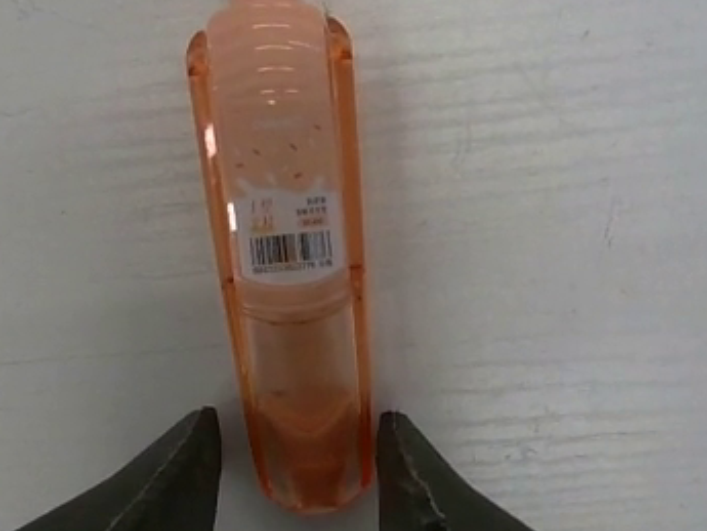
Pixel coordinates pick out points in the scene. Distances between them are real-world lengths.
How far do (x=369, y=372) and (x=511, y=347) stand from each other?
0.027 meters

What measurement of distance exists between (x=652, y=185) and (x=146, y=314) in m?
0.093

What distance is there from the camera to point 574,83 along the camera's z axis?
0.465 feet

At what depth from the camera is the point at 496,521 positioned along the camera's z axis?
92 millimetres

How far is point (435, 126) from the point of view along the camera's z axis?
0.142 m

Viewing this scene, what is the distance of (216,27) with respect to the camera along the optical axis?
12.9 centimetres

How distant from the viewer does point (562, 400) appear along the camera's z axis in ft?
0.486

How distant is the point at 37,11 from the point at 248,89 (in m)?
0.041

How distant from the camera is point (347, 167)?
0.133 metres

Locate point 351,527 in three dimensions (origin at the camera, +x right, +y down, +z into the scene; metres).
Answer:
(0.000, 0.050, 0.150)

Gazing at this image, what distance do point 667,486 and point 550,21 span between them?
88mm

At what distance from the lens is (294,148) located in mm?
130

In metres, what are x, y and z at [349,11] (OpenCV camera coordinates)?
(-0.001, -0.042, 0.139)

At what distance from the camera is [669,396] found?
149 millimetres

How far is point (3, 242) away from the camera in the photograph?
0.464 feet

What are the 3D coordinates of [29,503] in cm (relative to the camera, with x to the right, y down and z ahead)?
(-6.2, 4.5, 14.7)

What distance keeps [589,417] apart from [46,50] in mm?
116

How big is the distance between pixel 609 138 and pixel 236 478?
3.58 inches
